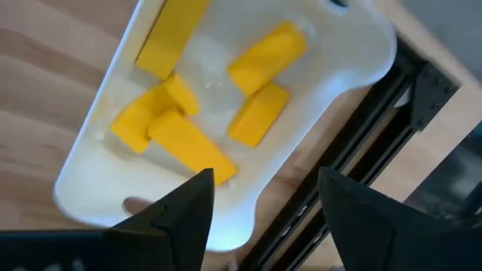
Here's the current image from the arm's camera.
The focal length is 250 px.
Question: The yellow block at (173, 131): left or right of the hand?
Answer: left

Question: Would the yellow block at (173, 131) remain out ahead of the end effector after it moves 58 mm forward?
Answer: yes

